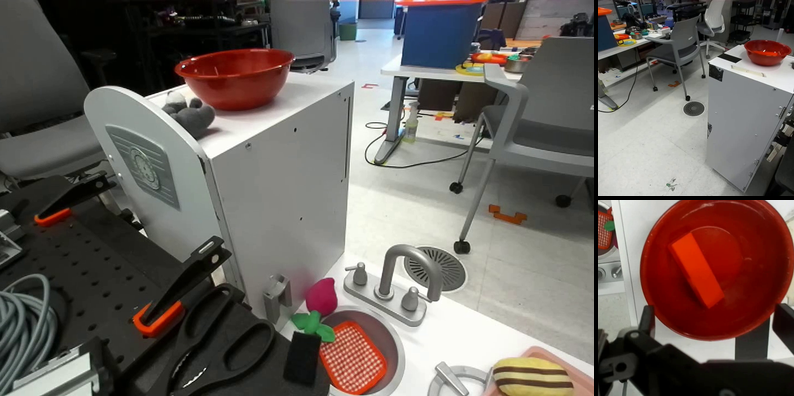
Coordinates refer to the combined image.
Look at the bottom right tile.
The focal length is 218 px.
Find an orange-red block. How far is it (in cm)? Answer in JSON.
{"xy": [698, 270], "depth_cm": 24.2}
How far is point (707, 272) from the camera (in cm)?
24.6
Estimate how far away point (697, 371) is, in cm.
8.2
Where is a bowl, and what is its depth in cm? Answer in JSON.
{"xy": [753, 271], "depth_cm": 25.2}
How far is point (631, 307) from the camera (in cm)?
28.1
